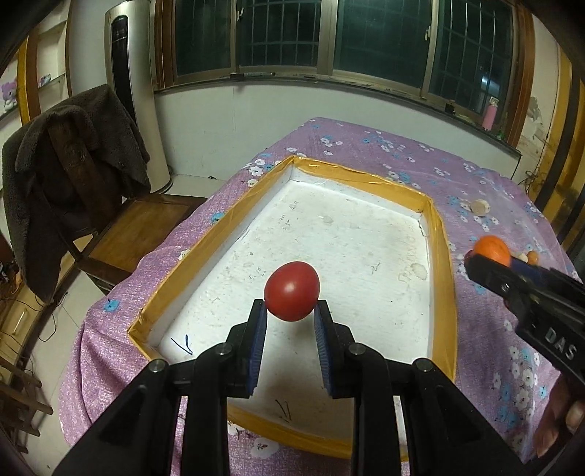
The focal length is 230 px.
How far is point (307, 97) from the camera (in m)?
1.102
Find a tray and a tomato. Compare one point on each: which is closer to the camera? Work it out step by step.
Tray: pixel (444, 256), depth: about 19.7 cm
Tomato: pixel (291, 290), depth: about 10.3 cm
Comparison: 10.3 < 19.7
Closer to the camera: tomato
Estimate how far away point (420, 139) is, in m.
1.036
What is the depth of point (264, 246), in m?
0.236
